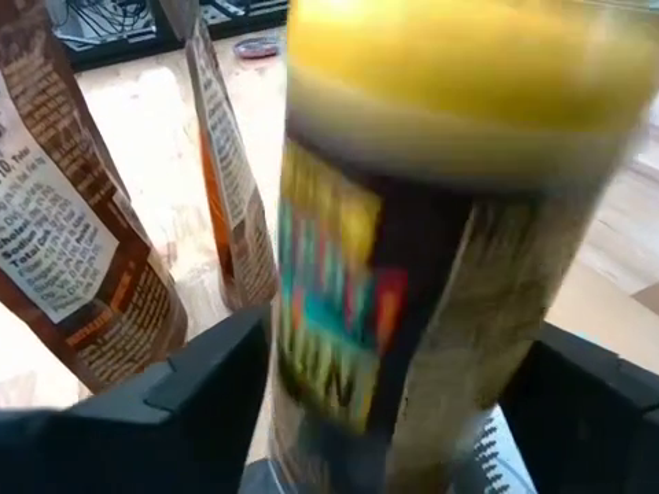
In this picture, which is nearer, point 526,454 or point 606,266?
point 526,454

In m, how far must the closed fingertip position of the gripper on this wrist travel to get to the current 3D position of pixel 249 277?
0.077

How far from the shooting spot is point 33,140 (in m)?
0.131

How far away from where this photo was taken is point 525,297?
0.211 feet

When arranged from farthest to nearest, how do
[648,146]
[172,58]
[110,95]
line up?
[172,58] > [110,95] > [648,146]

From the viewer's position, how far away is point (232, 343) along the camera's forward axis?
79 millimetres

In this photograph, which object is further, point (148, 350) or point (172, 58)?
point (172, 58)

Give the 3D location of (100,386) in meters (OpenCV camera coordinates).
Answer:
(-0.076, 0.047, 0.151)

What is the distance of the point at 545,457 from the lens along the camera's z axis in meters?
0.083

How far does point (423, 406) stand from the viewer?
0.244 feet

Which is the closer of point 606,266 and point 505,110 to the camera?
point 505,110

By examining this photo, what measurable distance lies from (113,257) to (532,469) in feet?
0.455

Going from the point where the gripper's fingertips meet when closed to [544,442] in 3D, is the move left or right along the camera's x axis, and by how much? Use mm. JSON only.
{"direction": "right", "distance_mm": 27}

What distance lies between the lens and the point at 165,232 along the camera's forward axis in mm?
247

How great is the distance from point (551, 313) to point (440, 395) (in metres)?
0.116

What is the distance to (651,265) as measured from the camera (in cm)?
18.0

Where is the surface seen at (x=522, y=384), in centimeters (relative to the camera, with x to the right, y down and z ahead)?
(3.9, 2.8, 8.9)

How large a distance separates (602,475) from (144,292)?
0.150 m

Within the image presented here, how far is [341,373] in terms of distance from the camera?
2.91 inches

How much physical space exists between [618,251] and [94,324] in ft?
0.671

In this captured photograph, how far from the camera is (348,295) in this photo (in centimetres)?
6.5

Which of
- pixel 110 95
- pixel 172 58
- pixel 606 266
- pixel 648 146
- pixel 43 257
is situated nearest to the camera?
pixel 43 257

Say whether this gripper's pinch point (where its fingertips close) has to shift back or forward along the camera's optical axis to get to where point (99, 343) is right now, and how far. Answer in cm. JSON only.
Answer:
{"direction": "forward", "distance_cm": 3.4}

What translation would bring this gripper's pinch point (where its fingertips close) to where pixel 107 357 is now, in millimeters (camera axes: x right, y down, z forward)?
(-85, 17, 37)

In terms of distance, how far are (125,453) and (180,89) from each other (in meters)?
0.449

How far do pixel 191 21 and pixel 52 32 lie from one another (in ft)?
0.200

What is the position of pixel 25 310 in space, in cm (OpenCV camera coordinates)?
(-8.3, 1.7, 12.3)
